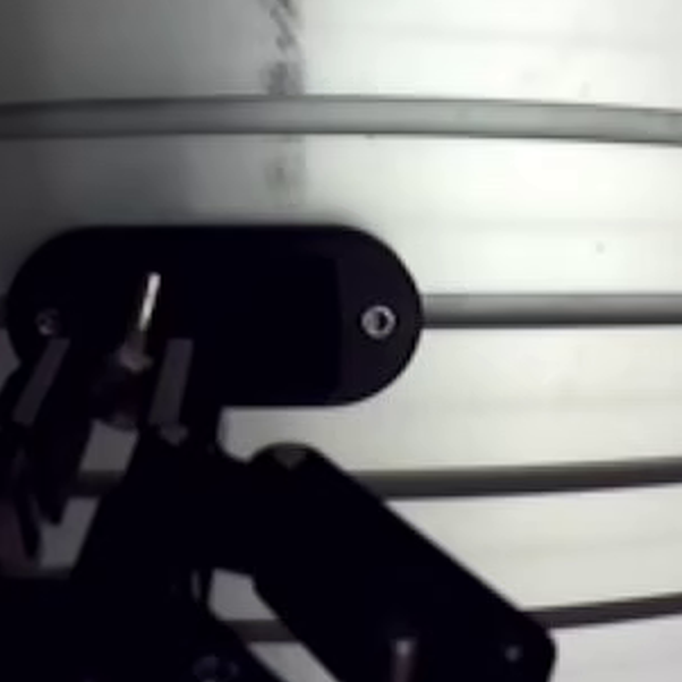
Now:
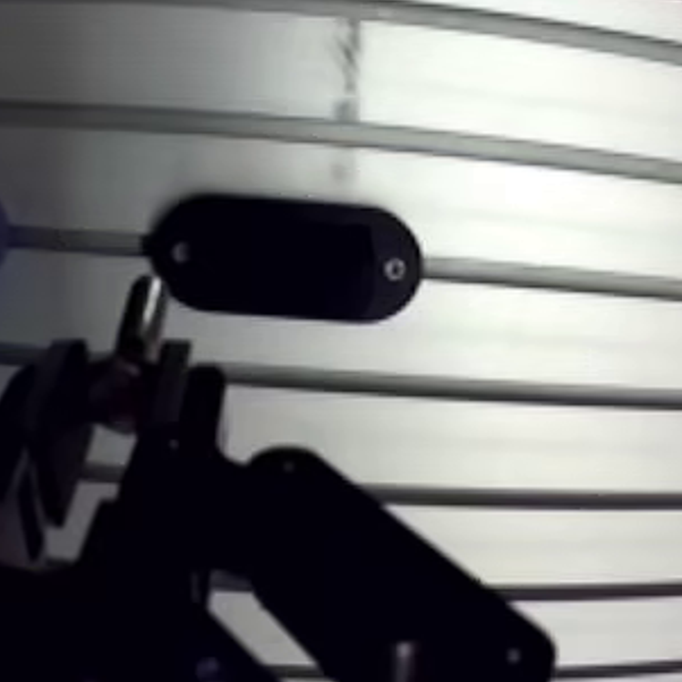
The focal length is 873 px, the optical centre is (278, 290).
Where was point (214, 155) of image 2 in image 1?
[92, 167]
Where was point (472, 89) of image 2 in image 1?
[477, 31]
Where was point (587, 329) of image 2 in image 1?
[668, 377]
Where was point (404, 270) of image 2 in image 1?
[393, 321]
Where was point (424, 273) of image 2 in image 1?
[425, 318]
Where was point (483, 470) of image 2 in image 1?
[526, 581]
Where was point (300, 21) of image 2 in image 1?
out of view
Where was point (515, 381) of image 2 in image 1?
[566, 458]
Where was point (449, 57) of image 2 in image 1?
out of view
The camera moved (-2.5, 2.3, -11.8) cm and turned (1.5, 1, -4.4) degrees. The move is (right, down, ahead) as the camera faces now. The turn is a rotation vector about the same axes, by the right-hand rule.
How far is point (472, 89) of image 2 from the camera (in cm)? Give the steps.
Match in image 1: (477, 31)
Lens distortion: too large to triangulate
Depth by eye ~ 32.9 cm
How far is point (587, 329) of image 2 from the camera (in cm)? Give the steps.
Match in image 1: (668, 377)
Lens distortion: too large to triangulate
Depth by eye ~ 35.2 cm
